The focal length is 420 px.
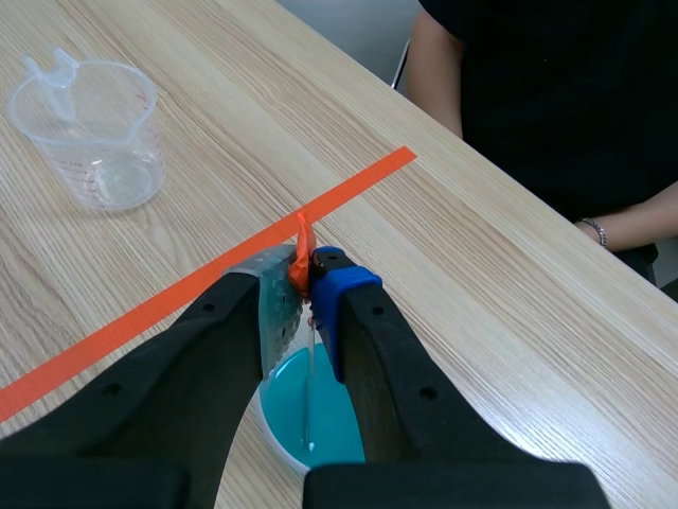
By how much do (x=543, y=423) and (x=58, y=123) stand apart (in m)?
0.436

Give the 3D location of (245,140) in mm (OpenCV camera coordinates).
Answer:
(-100, -111, 411)

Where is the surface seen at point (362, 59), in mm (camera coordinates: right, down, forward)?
(37, -410, 883)

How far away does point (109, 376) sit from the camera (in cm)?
6.6

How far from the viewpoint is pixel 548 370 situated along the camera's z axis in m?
0.324

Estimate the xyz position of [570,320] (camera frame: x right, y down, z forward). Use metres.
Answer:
(0.192, 0.059, 0.351)

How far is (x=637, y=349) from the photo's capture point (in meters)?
0.345

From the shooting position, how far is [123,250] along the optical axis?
1.071ft

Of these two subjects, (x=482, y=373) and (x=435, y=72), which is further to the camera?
(x=435, y=72)

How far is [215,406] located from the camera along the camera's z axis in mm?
85

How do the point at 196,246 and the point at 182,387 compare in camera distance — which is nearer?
the point at 182,387

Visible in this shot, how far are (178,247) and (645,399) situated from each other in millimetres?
390

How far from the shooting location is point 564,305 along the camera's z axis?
1.176 feet

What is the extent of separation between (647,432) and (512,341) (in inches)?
4.54

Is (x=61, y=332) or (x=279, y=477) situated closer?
(x=279, y=477)

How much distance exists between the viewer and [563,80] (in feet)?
1.686

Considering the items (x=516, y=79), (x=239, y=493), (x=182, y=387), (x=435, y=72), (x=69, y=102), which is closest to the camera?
(x=182, y=387)

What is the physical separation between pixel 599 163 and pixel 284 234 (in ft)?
1.433

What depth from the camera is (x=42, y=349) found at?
278 millimetres

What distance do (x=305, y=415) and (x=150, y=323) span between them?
13.1 cm

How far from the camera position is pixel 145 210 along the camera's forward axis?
350 mm

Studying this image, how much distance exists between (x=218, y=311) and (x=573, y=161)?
0.584 meters

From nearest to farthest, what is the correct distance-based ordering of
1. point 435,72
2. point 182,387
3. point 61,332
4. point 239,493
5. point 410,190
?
point 182,387 < point 239,493 < point 61,332 < point 410,190 < point 435,72
